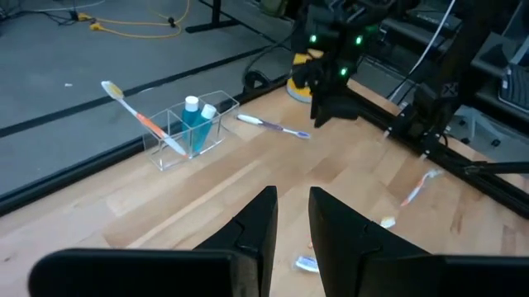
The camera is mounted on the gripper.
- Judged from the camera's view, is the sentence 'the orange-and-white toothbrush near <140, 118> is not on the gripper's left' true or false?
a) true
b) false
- b
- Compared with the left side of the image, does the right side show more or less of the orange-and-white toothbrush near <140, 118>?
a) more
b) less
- b
